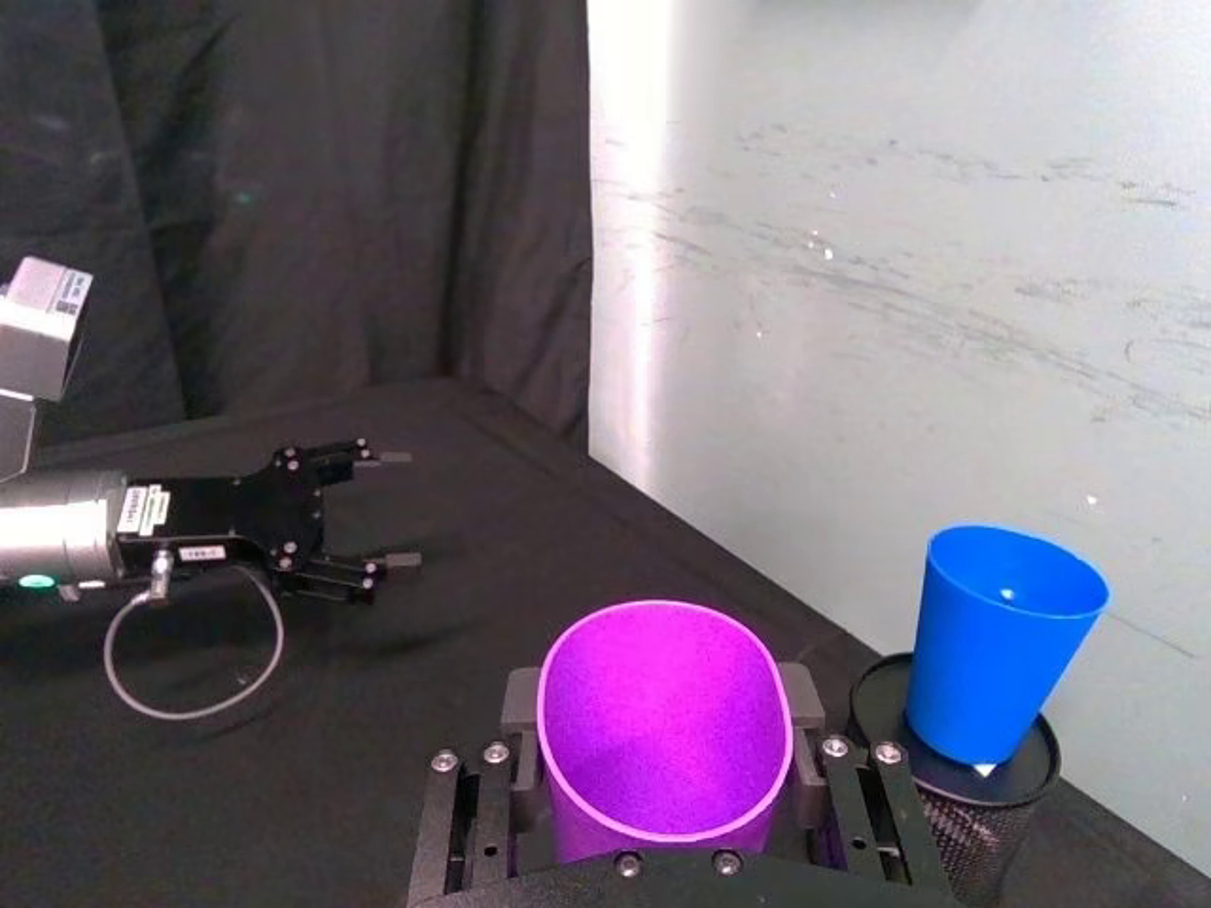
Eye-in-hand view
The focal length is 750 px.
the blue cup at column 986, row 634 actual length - 9 cm
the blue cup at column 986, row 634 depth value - 26 cm
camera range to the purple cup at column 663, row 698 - 17 cm
